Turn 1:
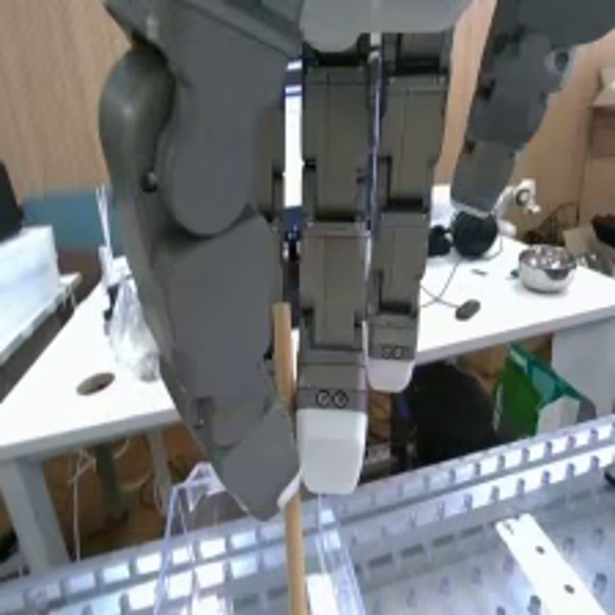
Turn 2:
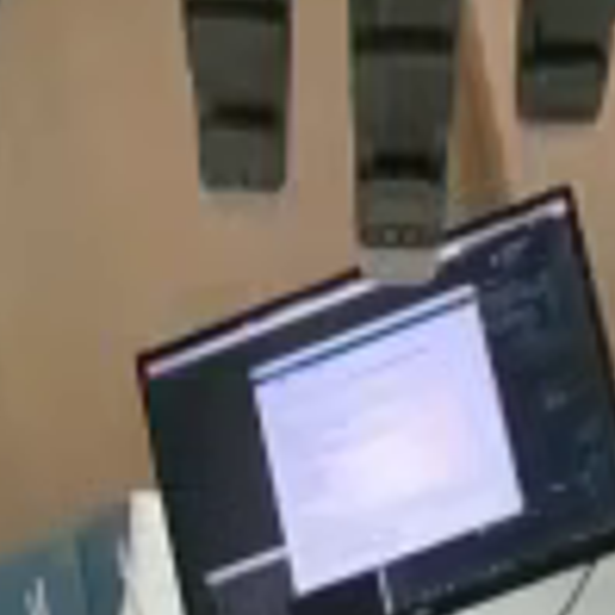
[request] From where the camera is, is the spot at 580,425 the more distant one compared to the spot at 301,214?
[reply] no
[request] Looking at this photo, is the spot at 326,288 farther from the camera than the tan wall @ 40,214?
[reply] no
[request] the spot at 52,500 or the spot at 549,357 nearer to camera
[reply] the spot at 549,357
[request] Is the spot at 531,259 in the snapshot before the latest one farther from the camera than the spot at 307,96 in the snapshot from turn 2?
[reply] no
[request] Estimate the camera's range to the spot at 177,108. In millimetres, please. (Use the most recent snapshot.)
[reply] approx. 2630 mm
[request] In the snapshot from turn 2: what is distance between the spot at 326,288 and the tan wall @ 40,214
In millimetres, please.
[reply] approx. 1807 mm
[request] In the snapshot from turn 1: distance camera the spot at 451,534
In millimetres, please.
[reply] approx. 312 mm
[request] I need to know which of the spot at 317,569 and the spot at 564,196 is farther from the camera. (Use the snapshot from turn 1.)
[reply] the spot at 564,196
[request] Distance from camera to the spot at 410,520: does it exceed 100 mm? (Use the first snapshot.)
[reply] yes
